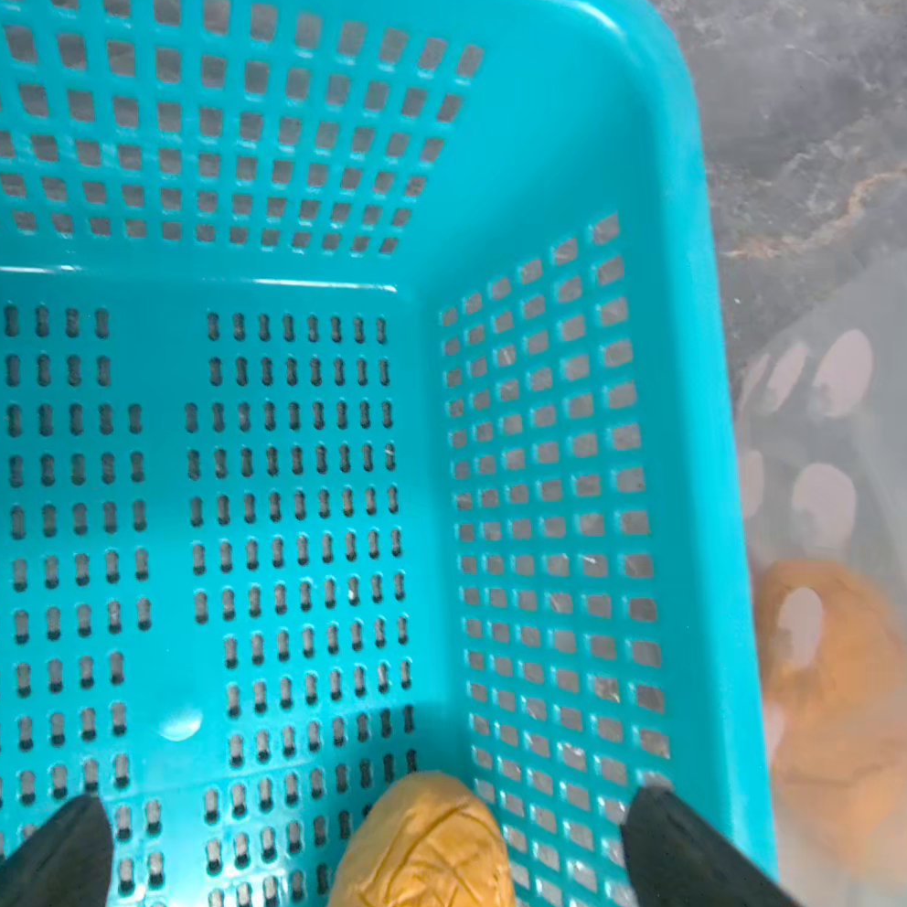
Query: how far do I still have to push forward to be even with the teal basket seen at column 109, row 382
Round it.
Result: 0.14 m
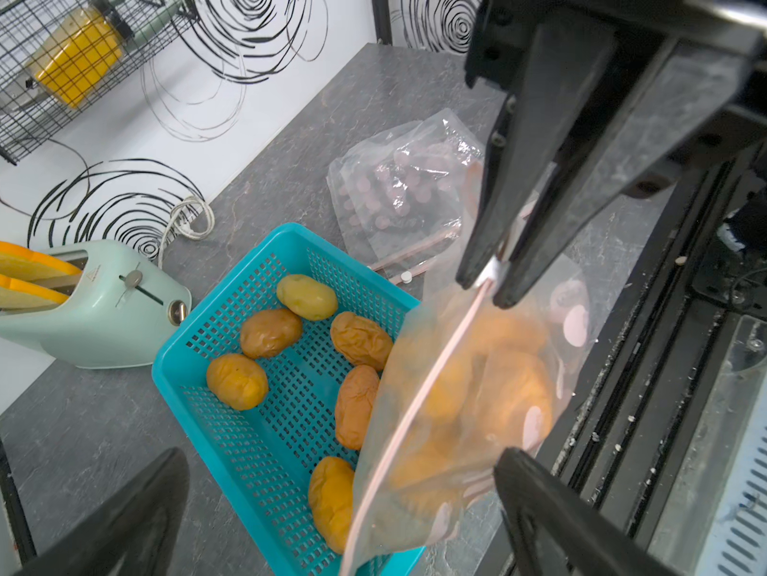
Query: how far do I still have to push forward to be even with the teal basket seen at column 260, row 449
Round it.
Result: 0.21 m
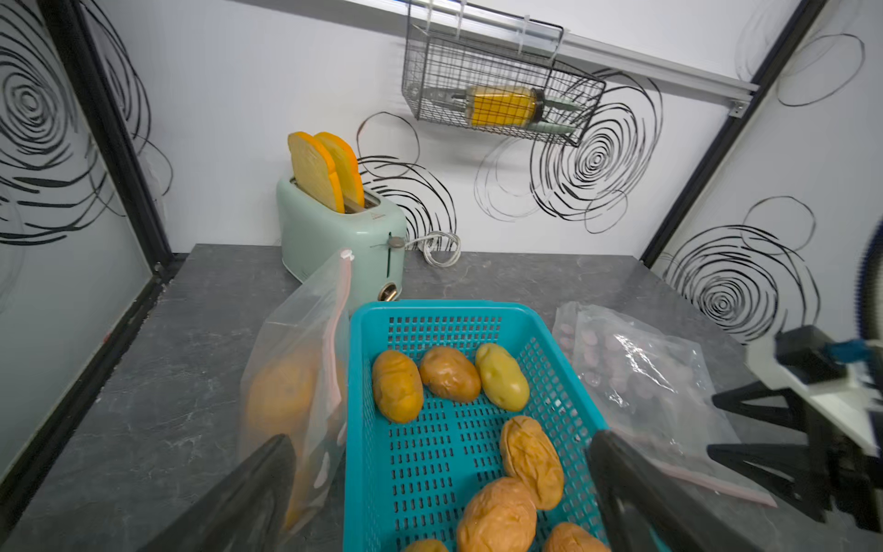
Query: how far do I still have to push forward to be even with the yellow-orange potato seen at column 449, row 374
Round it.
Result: 0.24 m
